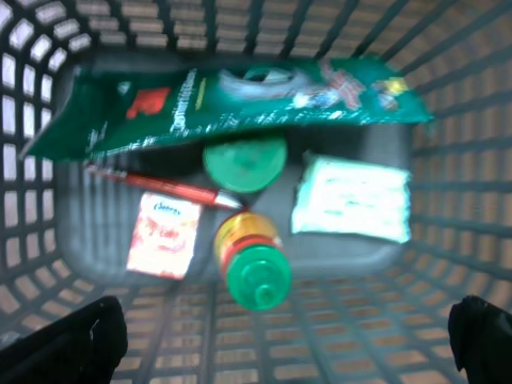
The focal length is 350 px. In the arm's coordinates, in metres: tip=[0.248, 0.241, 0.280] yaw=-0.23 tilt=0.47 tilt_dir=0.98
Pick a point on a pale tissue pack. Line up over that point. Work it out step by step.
Pale tissue pack: pixel (352, 193)
Where the gripper would land: (256, 242)
Gap right in the image ≈ 0.104 m
Gap up in the image ≈ 0.029 m
Image right, in the arm's axes = (cos(yaw), sin(yaw)) = (cos(-0.23), sin(-0.23)) = (0.974, -0.228)
Image up, in the arm's axes = (-sin(yaw), cos(yaw)) = (0.228, 0.974)
Move = gap right * image right + gap up * image up = 0.104 * (0.974, -0.228) + 0.029 * (0.228, 0.974) = (0.108, 0.005) m
New position = tip + move = (0.248, 0.241) + (0.108, 0.005) = (0.356, 0.246) m
Distance to move = sqrt(0.108^2 + 0.005^2) = 0.108 m
Lined up to begin with (within 0.02 m)? 0.108 >= 0.02, so no
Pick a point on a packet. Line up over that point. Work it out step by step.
Packet: pixel (129, 111)
Where the gripper would land: (256, 242)
Gap right in the image ≈ -0.096 m
Gap up in the image ≈ 0.093 m
Image right, in the arm's axes = (cos(yaw), sin(yaw)) = (cos(-0.23), sin(-0.23)) = (0.974, -0.228)
Image up, in the arm's axes = (-sin(yaw), cos(yaw)) = (0.228, 0.974)
Move = gap right * image right + gap up * image up = -0.096 * (0.974, -0.228) + 0.093 * (0.228, 0.974) = (-0.072, 0.112) m
New position = tip + move = (0.248, 0.241) + (-0.072, 0.112) = (0.176, 0.353) m
Distance to move = sqrt((-0.072)^2 + 0.112^2) = 0.133 m
Lined up to begin with (within 0.02 m)? 0.133 >= 0.02, so no
